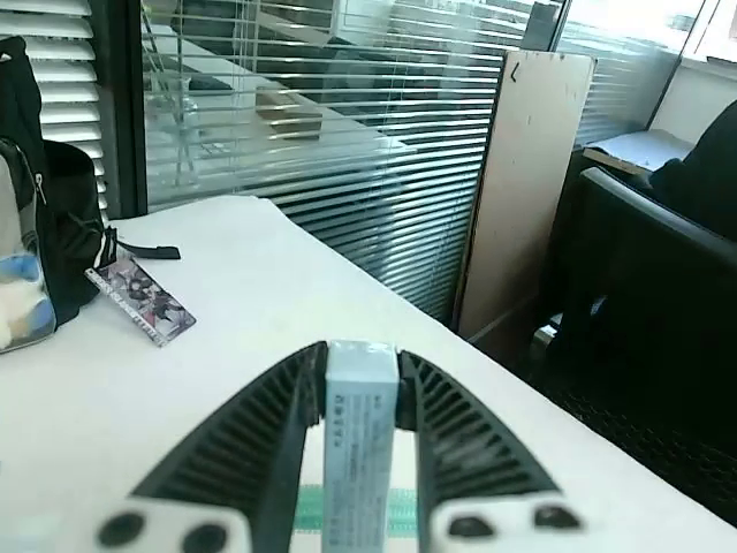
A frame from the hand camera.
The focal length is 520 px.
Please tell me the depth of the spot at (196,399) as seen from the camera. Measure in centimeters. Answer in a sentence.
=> Relative to the camera, the spot at (196,399) sits at a depth of 45 cm.
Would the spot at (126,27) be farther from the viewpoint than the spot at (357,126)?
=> No
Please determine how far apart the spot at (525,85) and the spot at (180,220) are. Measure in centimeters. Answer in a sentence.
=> A straight line from the spot at (525,85) to the spot at (180,220) would be 82 cm long.
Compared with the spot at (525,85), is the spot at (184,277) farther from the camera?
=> No
